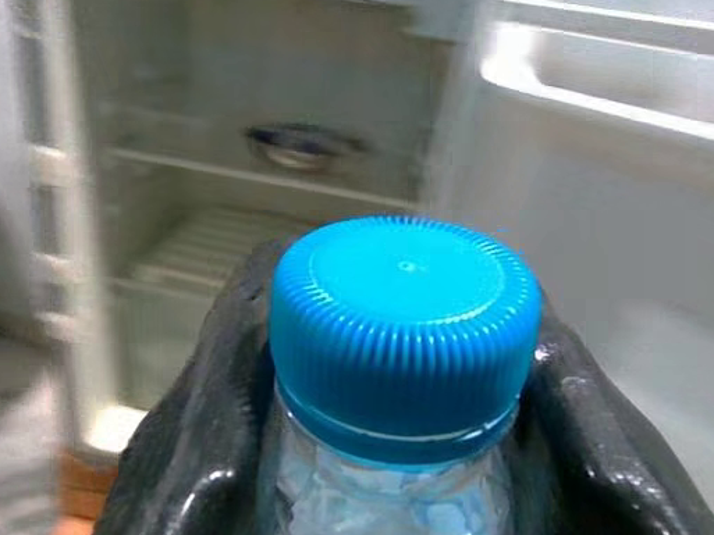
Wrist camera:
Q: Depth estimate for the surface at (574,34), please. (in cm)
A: I'd estimate 32.7 cm.
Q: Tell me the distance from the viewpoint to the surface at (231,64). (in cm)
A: Maybe 84.8 cm.
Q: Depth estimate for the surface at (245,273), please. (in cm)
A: The surface at (245,273) sits about 7.9 cm away.
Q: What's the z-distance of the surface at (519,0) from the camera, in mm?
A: Looks like 341 mm.
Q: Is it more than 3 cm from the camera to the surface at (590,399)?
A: Yes
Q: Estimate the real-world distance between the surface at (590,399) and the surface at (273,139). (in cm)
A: ~67.7 cm
